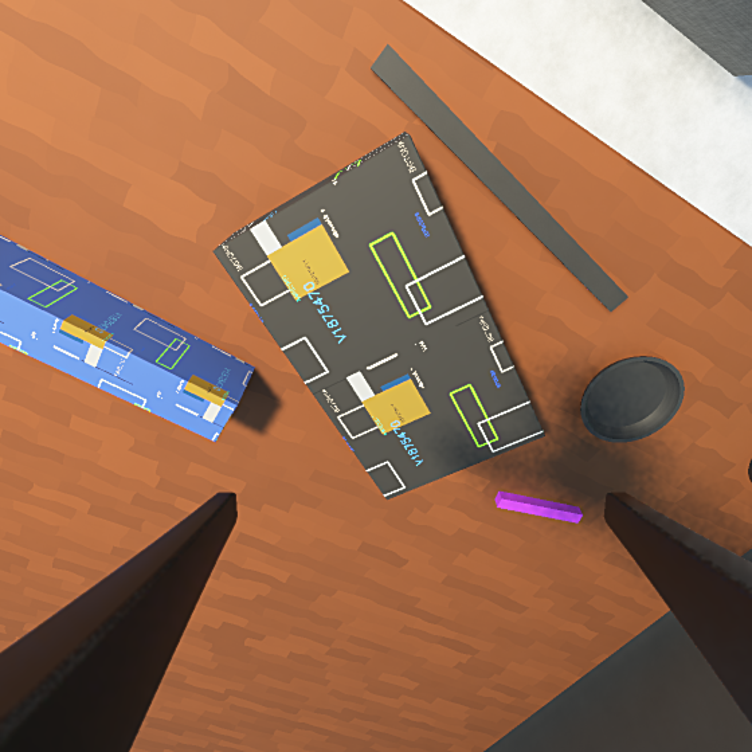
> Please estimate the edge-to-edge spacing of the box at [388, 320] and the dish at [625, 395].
4cm
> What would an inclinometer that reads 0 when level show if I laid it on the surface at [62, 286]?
90°
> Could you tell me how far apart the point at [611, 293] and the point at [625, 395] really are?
10cm
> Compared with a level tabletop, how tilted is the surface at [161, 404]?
0°
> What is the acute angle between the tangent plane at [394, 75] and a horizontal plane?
0°
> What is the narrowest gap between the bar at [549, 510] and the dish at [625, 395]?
9cm
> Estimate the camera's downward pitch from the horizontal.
61°
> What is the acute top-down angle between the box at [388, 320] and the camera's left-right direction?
62°
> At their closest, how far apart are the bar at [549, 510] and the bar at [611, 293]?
20cm
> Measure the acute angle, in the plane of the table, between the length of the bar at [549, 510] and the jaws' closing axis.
15°
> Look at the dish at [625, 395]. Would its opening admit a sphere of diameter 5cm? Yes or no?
Yes
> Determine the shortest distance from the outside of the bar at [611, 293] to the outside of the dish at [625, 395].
4cm
